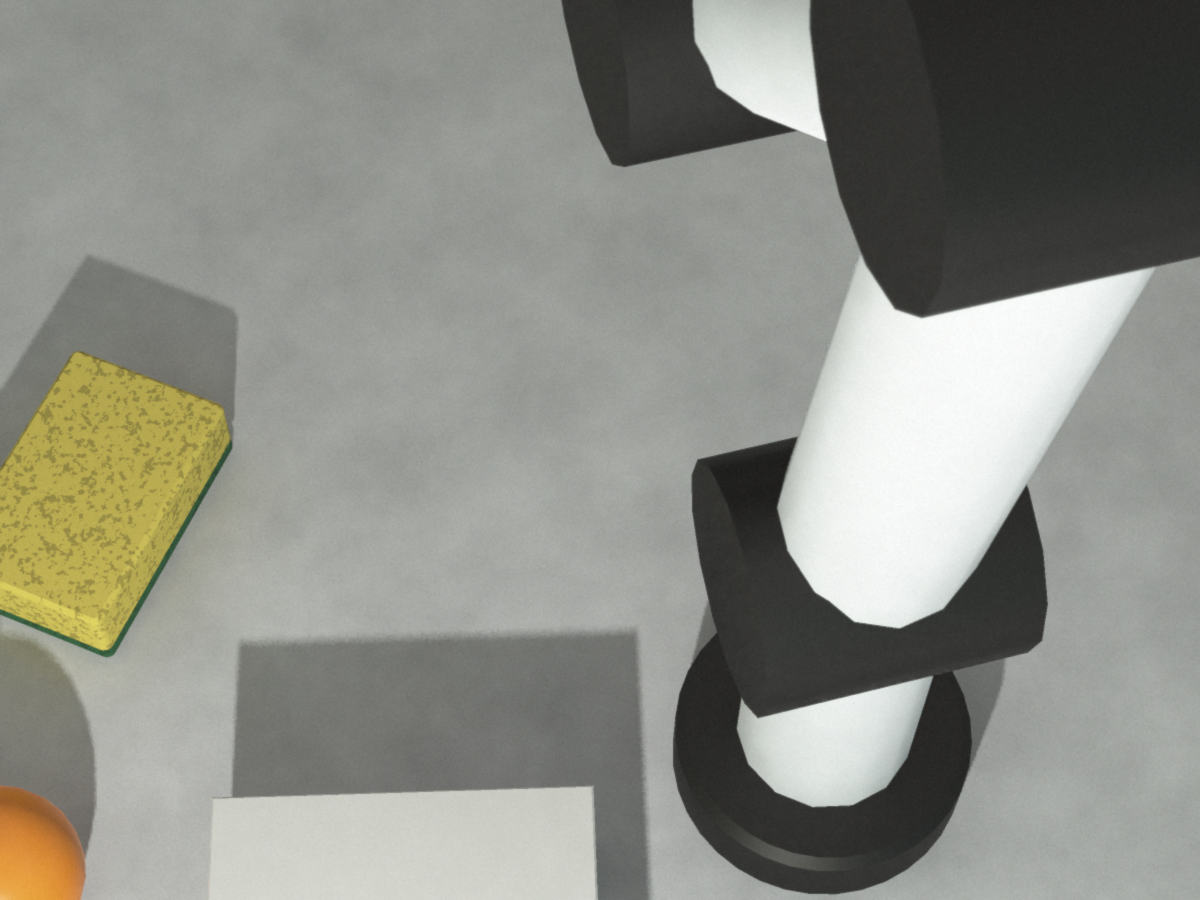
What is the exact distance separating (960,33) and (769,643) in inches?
13.25

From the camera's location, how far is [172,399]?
1022 mm

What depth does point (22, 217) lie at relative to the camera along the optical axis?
3.636ft

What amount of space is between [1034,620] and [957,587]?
1.61 inches

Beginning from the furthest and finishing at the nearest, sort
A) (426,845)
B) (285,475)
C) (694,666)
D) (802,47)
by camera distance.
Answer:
(285,475)
(694,666)
(426,845)
(802,47)

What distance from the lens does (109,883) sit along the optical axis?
95.3cm

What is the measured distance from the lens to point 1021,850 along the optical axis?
0.964 m

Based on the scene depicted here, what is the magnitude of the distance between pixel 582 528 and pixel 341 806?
0.181 metres

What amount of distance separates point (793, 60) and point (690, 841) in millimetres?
453

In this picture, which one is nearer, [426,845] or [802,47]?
[802,47]

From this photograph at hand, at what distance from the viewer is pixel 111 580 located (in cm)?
98.0

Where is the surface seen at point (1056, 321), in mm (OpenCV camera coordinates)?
(106, -30, 562)

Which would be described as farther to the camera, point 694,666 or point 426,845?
point 694,666

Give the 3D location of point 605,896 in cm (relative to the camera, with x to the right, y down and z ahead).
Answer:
(0.2, 17.6, 95.2)

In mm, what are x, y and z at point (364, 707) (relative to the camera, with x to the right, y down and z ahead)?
(-97, 106, 991)

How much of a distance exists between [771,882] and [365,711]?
180mm

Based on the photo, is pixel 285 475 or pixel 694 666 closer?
pixel 694 666

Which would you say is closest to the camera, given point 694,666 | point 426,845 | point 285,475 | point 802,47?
point 802,47

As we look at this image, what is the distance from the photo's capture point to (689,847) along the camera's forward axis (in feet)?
3.159

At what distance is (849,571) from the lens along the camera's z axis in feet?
2.446

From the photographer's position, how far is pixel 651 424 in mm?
1058

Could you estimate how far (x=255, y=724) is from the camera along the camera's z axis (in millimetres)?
987

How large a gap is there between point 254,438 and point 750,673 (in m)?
0.325
